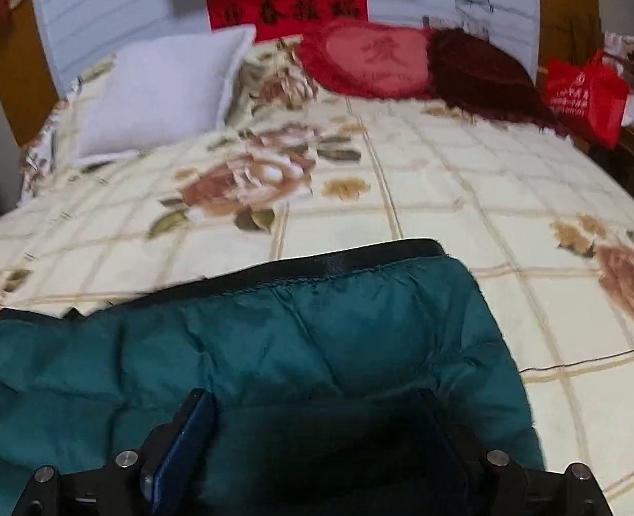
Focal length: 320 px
(1) pixel (360,200) further from lens than pixel (437,62)
Answer yes or no.
Solution: No
(2) pixel (111,198) further from lens than pixel (110,468)
Answer yes or no.
Solution: Yes
(3) pixel (117,291) further from lens than pixel (511,312)
Answer yes or no.
Solution: Yes
(4) Where along the depth axis is pixel (550,379), counting from the camera? Roughly is fine. Tell me briefly.
Solution: Close to 156 mm.
(5) Taking depth into account, what's the distance between pixel (550,379) and pixel (111,198)? Roughly is fine. Tell me briefly.
Solution: Around 588 mm, point to point.
(6) Distance, pixel (511,312) to pixel (110,468)? Roughly is fine. Tell me briefly.
Solution: Around 250 mm.
